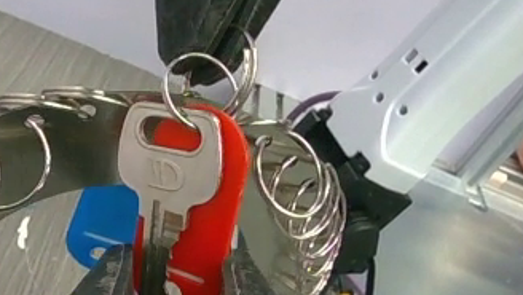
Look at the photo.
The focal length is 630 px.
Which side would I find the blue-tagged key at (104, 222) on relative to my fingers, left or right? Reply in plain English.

Measured against the claw, the blue-tagged key at (104, 222) lies left.

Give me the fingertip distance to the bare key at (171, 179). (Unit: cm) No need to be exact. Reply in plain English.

The gap between the jaw tips and the bare key at (171, 179) is about 3 centimeters.

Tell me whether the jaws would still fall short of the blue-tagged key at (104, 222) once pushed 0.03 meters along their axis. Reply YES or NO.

NO.

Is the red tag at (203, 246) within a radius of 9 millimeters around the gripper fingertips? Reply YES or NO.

NO.

